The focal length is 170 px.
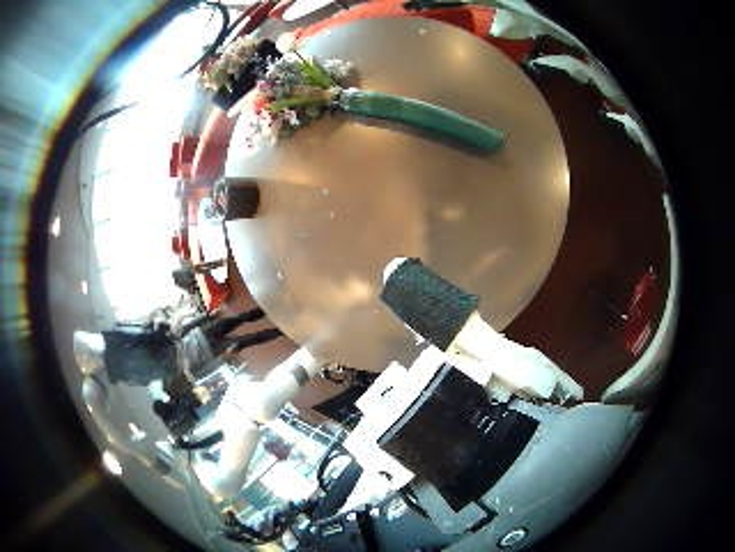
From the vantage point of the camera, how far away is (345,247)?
0.32 metres

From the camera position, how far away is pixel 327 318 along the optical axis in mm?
398

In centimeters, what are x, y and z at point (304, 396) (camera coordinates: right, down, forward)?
(-92.0, 199.3, 232.4)

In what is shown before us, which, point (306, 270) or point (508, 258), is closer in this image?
point (508, 258)

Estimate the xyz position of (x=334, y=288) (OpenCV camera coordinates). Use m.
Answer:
(-0.058, 0.035, 0.359)

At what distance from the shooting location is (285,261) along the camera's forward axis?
411 millimetres

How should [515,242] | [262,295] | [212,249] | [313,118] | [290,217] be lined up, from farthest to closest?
[212,249]
[262,295]
[290,217]
[313,118]
[515,242]

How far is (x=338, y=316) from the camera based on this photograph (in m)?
0.38

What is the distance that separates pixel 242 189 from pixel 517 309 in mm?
615

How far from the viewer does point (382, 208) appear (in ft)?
0.87

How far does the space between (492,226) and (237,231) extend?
673 millimetres

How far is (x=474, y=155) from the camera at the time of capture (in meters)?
0.18

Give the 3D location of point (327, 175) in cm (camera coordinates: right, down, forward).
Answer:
(-6.4, -17.7, 29.3)

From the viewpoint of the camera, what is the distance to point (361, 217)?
285 mm

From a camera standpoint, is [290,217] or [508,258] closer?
[508,258]

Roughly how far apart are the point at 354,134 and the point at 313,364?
57.7 cm

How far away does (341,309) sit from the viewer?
36.8 cm

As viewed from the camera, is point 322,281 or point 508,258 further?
point 322,281

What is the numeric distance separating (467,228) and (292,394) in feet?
1.81

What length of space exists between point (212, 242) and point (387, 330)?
190.9 cm

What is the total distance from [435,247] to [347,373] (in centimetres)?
52.1

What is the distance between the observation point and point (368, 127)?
23.1cm

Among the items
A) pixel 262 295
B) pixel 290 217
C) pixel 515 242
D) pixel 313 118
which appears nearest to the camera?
pixel 515 242
